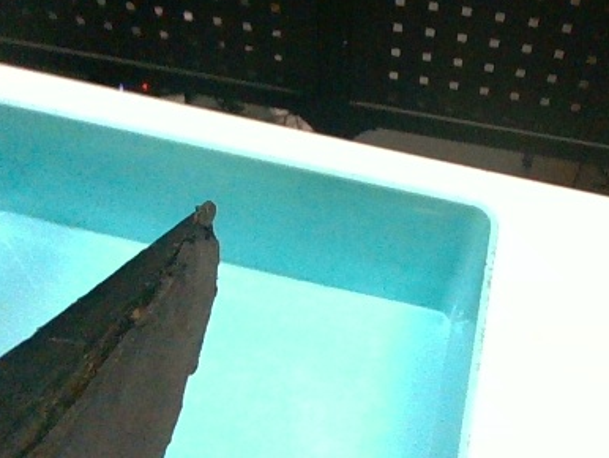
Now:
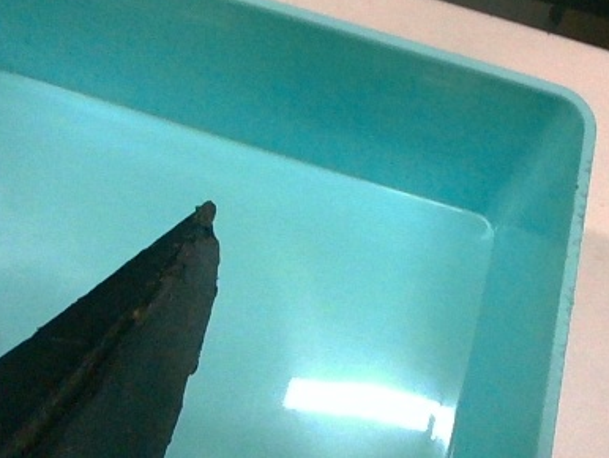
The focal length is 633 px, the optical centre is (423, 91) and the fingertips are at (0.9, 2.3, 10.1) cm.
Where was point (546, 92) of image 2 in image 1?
[463, 206]
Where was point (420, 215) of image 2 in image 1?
[393, 315]
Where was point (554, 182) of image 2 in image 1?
[477, 271]
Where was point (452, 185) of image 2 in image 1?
[413, 289]
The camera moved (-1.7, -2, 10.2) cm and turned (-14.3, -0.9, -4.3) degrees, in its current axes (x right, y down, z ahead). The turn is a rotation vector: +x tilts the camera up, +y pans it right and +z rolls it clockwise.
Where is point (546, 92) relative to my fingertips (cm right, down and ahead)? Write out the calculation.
In image 1: (463, 206)
Lens distortion: small
With the camera's turn undone = (463, 206) rotated by (14.3, 0.9, 4.3) degrees = (470, 50)
Shift in x = 470 - 546 = -76 px
Pixels from centre = 470 - 423 = 47 px
Depth = (focal length × move right - pixels from centre × move ahead) / shift = (633 × (-1.7) - 47 × 10.2) / (-76) = (-1076.1 - 479.4) / (-76) = -1555.5 / (-76) = 20.5 cm
Right of the camera = (x - centre x) × depth / focal length = (546 - 423) × 20.5 / 633 = 4.0 cm
Down from the camera = (y - centre y) × depth / focal length = (92 - 91) × 20.5 / 633 = 0.0 cm
From the fingertips = (right, down, depth) - fingertips = (4.0, 0.0, 20.5) - (0.9, 2.3, 10.1) = (3.1, -2.3, 10.4) cm
Between the fingers? no
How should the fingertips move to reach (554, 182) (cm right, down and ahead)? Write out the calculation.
In image 1: (477, 271)
Lens distortion: small
With the camera's turn undone = (477, 271) rotated by (14.3, 0.9, 4.3) degrees = (477, 112)
Shift in x = 477 - 554 = -77 px
Pixels from centre = 477 - 423 = 54 px
Depth = (focal length × move right - pixels from centre × move ahead) / shift = (633 × (-1.7) - 54 × 10.2) / (-77) = (-1076.1 - 550.8) / (-77) = -1626.9 / (-77) = 21.1 cm
Right of the camera = (x - centre x) × depth / focal length = (554 - 423) × 21.1 / 633 = 4.4 cm
Down from the camera = (y - centre y) × depth / focal length = (182 - 91) × 21.1 / 633 = 3.0 cm
From the fingertips = (right, down, depth) - fingertips = (4.4, 3.0, 21.1) - (0.9, 2.3, 10.1) = (3.5, 0.7, 11.0) cm
Between the fingers? no
